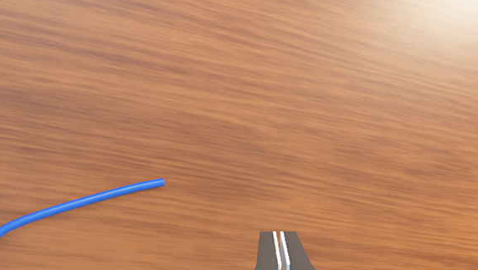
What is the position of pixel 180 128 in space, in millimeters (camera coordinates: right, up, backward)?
(-27, 3, -203)

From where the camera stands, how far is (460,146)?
0.816 feet

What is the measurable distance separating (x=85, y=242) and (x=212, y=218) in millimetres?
58

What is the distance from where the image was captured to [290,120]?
21.8 cm

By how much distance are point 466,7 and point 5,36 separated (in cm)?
23.7

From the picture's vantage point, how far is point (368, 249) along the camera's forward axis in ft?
0.768

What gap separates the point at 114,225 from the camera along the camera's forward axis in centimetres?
19.6

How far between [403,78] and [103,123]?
0.519 ft

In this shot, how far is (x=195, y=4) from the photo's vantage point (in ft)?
0.666

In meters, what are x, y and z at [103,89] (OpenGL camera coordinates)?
(-0.060, 0.020, -0.193)

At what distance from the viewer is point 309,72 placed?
0.220 m

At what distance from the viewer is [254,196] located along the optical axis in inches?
8.45

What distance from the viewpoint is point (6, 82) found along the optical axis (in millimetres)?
182

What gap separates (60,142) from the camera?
0.620 ft

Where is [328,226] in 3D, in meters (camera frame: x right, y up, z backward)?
(0.047, -0.048, -0.227)
